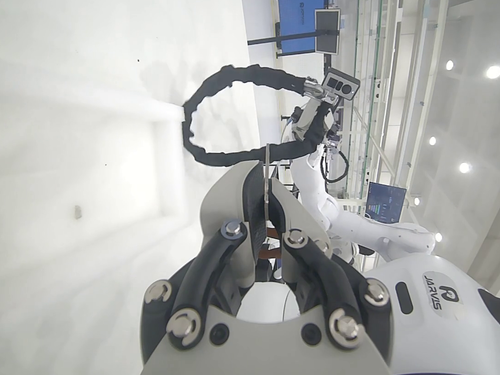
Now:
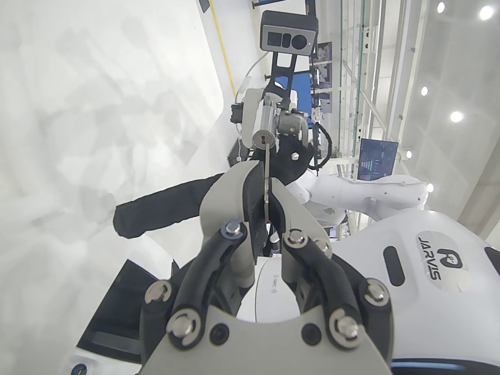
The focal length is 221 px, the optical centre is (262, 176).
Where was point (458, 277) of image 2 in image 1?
[455, 309]
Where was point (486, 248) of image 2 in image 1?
[479, 289]
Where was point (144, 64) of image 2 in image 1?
[216, 120]
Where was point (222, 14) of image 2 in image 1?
[253, 60]
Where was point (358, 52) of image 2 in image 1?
[368, 100]
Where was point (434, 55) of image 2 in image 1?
[443, 108]
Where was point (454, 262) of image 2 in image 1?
[452, 297]
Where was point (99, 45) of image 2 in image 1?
[196, 109]
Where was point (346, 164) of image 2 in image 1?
[352, 205]
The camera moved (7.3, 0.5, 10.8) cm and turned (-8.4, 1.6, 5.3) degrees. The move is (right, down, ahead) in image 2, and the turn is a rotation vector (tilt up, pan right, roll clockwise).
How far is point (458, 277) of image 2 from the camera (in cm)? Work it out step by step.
In image 1: (455, 309)
Lens distortion: too large to triangulate
Depth ≈ 29.2 cm
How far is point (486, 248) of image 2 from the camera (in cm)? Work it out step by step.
In image 1: (479, 289)
Lens distortion: too large to triangulate
Depth ≈ 33.3 cm
